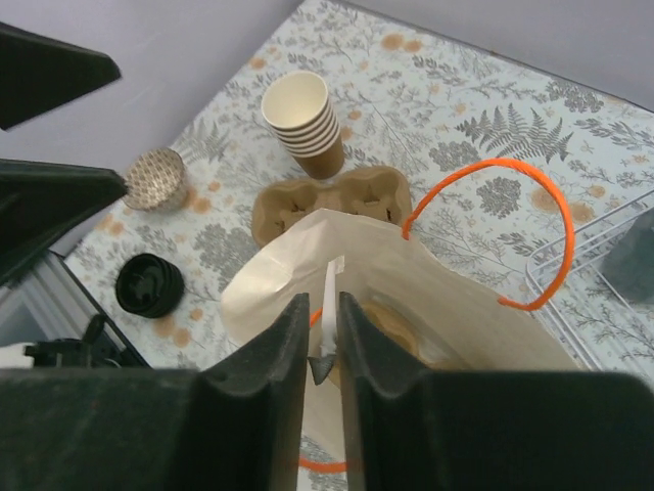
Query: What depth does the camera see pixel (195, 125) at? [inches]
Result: 29.7in
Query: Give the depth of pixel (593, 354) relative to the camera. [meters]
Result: 0.446m
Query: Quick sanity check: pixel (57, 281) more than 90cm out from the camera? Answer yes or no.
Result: no
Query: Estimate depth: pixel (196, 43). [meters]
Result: 0.727m
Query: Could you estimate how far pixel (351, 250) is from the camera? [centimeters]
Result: 34.3cm
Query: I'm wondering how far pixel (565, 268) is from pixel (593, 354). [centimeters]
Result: 34.9cm
